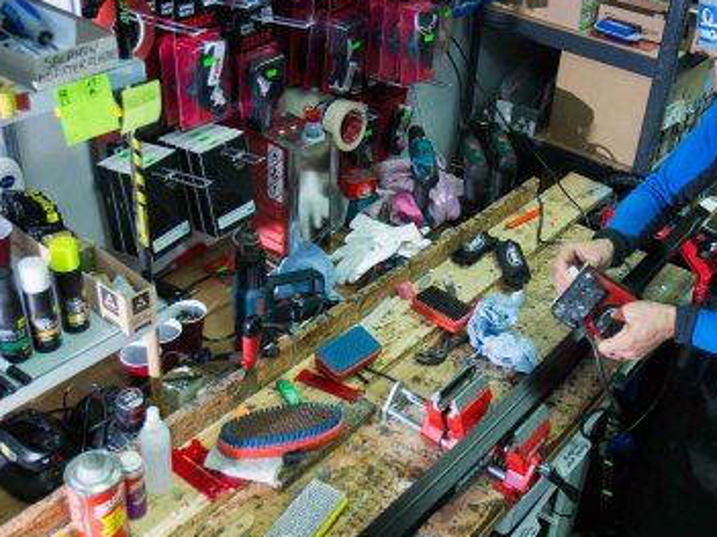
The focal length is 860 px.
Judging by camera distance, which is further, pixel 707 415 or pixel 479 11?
pixel 479 11

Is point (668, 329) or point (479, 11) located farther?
point (479, 11)

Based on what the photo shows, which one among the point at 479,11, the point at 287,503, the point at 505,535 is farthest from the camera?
the point at 479,11

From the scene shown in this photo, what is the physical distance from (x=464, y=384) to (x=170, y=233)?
83cm

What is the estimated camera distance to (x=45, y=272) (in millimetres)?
1497

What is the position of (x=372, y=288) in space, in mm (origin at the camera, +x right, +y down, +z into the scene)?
(40, 51, 2122)

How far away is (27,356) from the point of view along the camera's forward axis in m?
1.54

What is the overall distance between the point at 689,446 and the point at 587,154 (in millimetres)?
1421

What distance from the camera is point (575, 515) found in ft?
8.09

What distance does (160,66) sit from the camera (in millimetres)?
2067

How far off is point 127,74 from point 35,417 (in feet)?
2.42

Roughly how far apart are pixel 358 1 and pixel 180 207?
0.84m

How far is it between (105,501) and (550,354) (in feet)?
3.37

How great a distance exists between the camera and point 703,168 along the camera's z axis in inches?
76.1

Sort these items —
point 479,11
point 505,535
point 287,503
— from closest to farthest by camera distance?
point 287,503 < point 505,535 < point 479,11

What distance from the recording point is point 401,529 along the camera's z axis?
1559 mm

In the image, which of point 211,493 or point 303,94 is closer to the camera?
point 211,493

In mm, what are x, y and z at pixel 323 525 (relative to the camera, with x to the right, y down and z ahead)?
(-60, 466, 1557)

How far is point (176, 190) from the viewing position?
83.5 inches

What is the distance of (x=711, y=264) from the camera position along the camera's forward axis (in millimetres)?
1851

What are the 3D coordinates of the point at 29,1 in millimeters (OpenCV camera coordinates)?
(-527, -433, 1467)

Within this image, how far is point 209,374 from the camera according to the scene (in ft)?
6.48

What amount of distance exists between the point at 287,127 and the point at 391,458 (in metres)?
1.07
